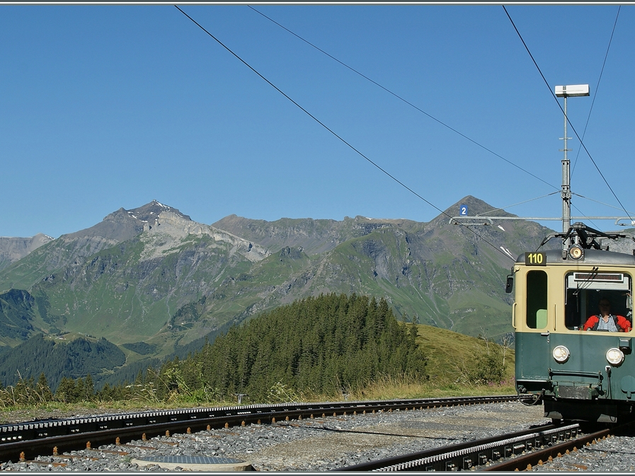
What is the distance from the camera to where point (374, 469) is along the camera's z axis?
30.5 feet

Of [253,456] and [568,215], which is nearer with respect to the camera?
[253,456]

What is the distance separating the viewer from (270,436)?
12.7 meters

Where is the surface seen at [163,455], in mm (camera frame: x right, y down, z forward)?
(-2019, 2864, 10119)

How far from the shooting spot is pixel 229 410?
15.5 metres

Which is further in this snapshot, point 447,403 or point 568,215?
point 568,215

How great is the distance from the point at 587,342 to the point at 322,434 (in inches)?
225

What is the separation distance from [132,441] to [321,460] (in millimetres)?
2795

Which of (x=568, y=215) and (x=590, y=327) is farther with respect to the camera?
(x=568, y=215)

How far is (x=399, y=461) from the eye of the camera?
31.5ft

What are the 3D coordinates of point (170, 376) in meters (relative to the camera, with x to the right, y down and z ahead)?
(-4.04, 3.81, 21.14)

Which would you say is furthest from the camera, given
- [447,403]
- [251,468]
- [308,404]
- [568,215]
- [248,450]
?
[568,215]

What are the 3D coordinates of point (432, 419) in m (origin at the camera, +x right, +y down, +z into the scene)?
(2.65, 4.19, 17.82)

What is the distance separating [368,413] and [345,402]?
193 cm

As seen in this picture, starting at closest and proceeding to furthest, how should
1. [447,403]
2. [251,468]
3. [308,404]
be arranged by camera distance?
[251,468] < [308,404] < [447,403]

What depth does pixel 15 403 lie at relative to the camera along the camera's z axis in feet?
53.8

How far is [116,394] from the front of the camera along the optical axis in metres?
20.0

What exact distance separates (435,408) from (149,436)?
10885 millimetres

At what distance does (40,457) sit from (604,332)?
1075cm

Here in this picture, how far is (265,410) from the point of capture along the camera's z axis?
16.2m

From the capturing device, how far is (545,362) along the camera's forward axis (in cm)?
1559

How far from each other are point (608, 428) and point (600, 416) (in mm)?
618

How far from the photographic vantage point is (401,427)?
1565 centimetres
